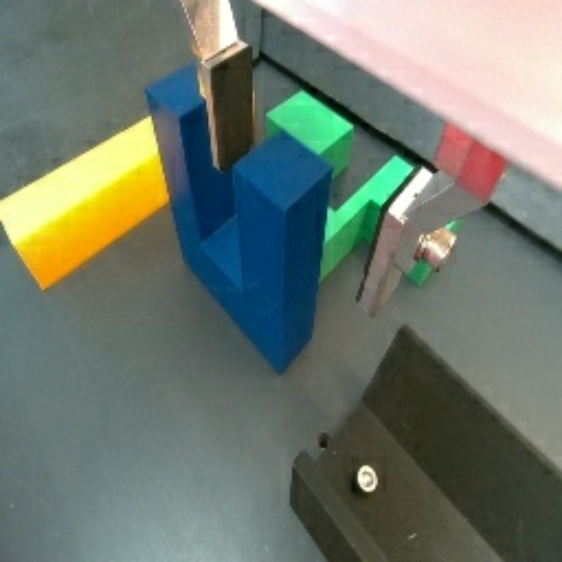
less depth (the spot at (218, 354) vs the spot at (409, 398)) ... spot at (409, 398)
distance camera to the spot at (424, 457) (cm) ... 17.4
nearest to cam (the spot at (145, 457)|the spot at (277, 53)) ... spot at (145, 457)
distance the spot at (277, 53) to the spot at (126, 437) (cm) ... 33.1
